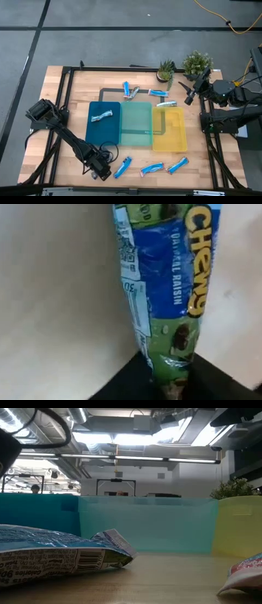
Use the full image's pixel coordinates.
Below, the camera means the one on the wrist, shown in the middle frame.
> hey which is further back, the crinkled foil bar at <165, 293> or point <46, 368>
Point <46, 368>, I'd say.
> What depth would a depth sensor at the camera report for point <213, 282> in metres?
About 0.113 metres from the camera.
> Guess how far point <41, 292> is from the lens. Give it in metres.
Looks like 0.093 metres.
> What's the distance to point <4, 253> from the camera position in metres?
0.084 metres, roughly.
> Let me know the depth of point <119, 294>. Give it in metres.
0.101 metres, roughly.
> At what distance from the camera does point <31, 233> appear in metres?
Estimated at 0.084 metres.
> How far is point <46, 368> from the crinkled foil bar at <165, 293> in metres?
About 0.068 metres apart.
